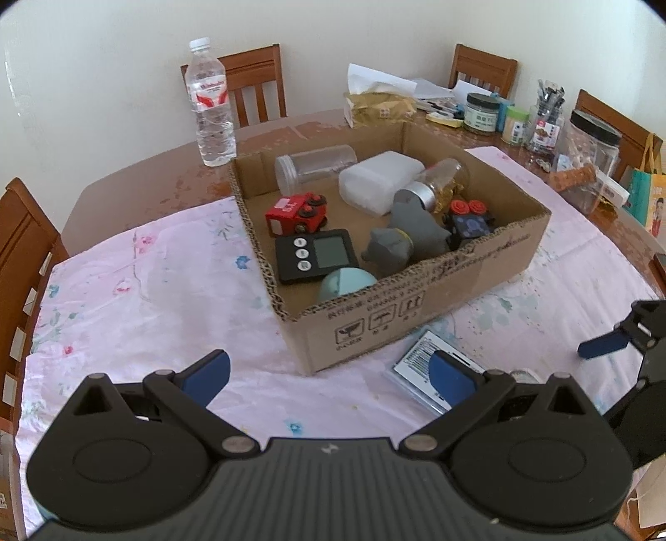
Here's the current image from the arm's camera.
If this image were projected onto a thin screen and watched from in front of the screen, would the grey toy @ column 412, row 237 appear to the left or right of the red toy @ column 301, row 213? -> right
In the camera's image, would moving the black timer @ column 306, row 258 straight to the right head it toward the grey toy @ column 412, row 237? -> yes
